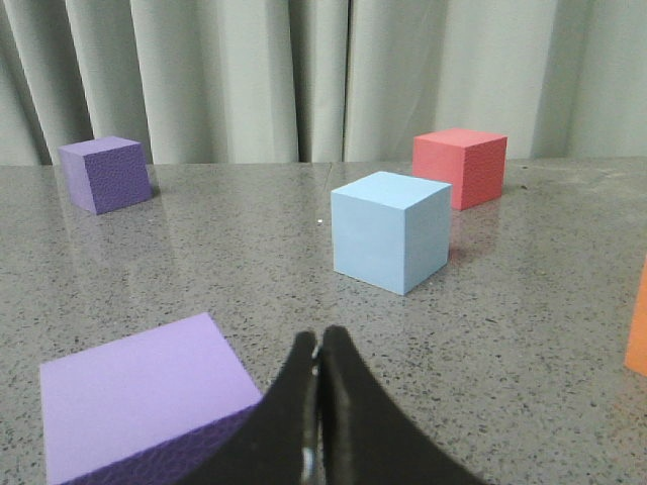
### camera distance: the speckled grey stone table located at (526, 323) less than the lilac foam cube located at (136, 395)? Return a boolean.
False

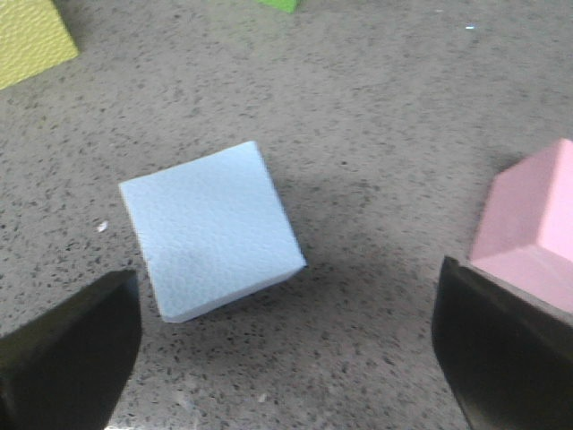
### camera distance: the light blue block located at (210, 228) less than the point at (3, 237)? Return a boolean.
True

